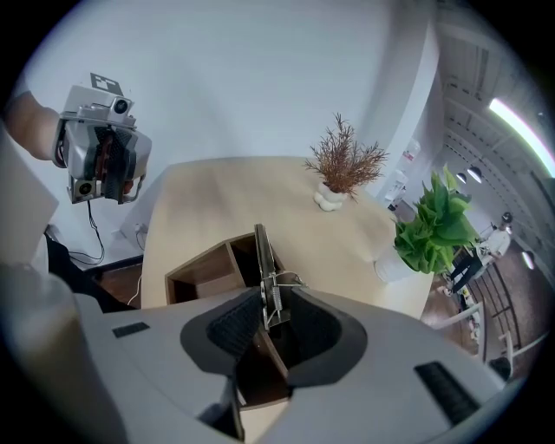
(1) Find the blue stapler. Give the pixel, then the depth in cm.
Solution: no blue stapler in this image
(2) How far back from the lens is the box in cm?
Solution: about 18.3 cm
